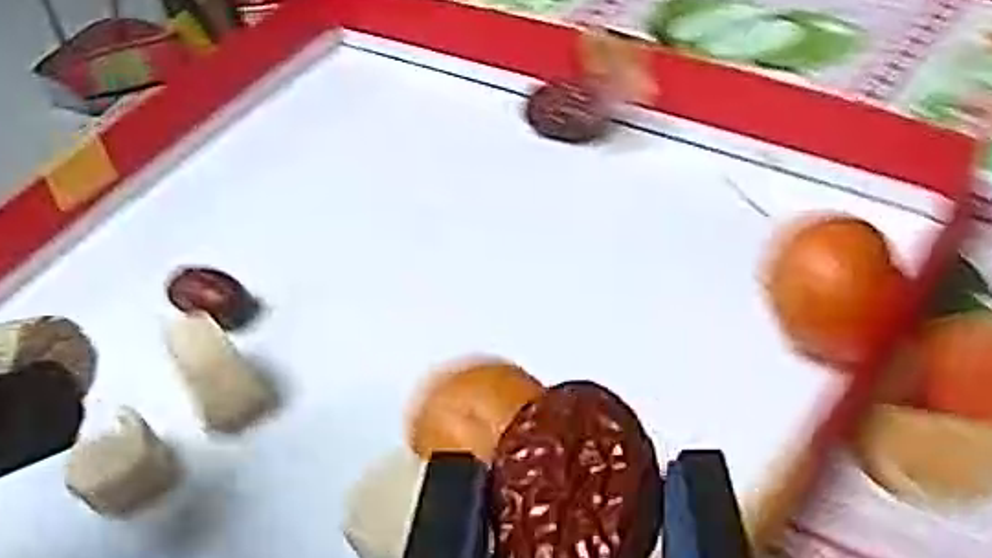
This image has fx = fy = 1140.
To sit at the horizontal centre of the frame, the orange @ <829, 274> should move left.
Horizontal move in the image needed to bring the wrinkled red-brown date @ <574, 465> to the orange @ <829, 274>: right.
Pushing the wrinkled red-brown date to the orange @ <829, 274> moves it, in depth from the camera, farther
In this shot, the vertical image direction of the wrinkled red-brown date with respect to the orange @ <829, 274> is down.
